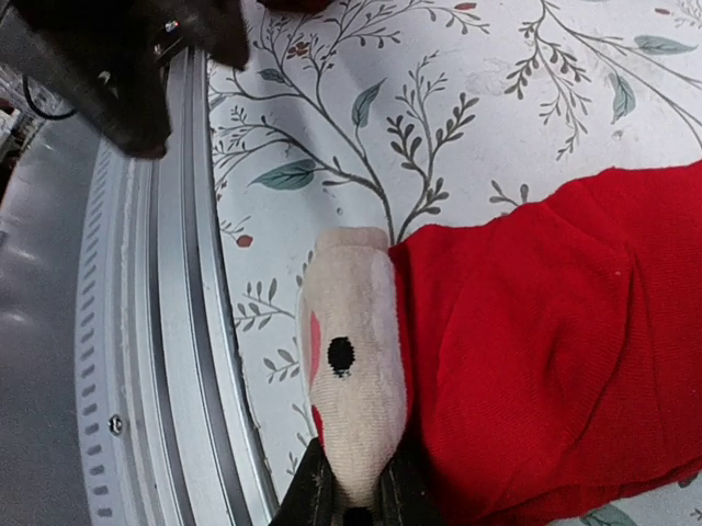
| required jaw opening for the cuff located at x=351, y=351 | 2.4 centimeters |
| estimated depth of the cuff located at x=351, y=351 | 8.1 centimeters |
